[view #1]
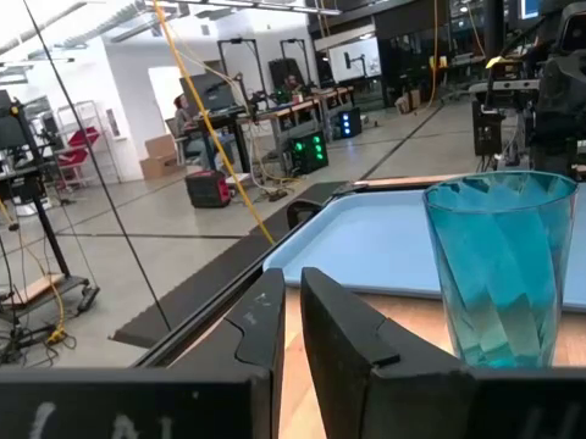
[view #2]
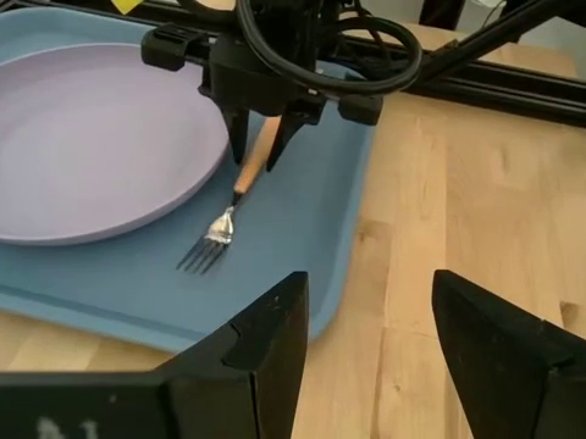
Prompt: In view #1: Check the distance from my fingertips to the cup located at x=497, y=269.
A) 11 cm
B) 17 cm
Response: B) 17 cm

